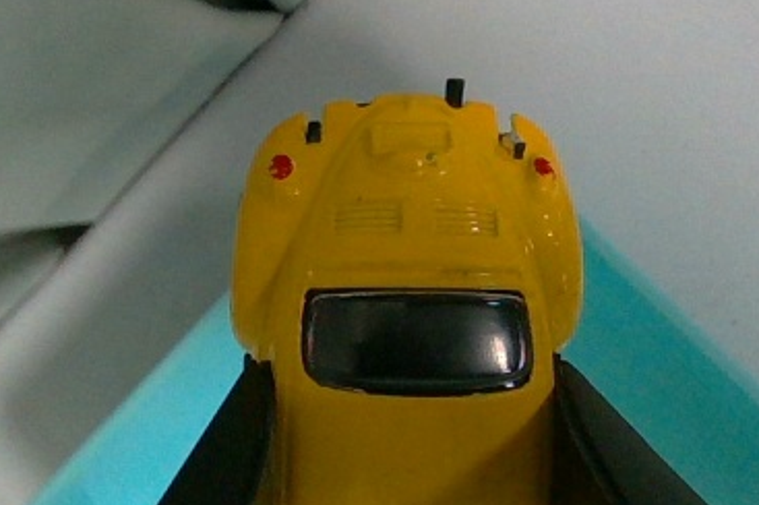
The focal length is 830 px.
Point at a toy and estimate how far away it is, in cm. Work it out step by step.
Location: (404, 375)
Endpoints: (276, 382), (553, 382)
Size in the image = 553 − 276 = 277 px
Real size ≈ 3.0 cm
Distance = focal length × real size / size in the image = 830 × 3.0 / 277 = 9.0 cm
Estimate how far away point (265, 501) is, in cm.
8.0
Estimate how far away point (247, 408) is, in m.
0.084
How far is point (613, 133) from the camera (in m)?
0.314
